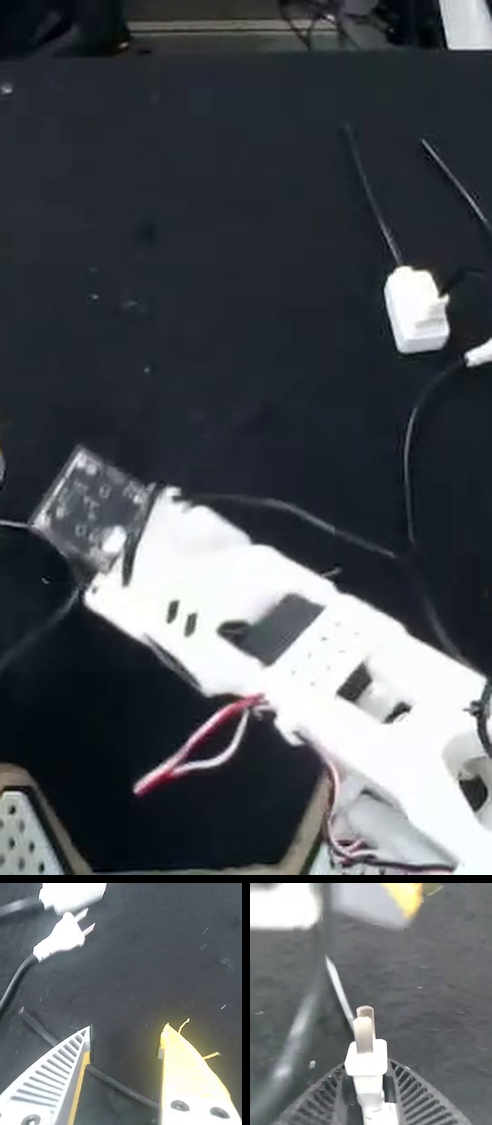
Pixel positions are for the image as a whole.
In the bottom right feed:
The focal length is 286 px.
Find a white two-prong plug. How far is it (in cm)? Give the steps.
Position in the image: (366, 1050)
Edge pixels: (346, 1073), (385, 1073)
Apparent span = 385 - 346 = 39 px
Real span: about 1.4 cm
Distance from the camera = focal length * real span / apparent span = 286 * 1.4 / 39 = 10.3 cm
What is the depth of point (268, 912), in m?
0.186
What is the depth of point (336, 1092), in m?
0.103
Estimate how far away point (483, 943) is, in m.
0.219
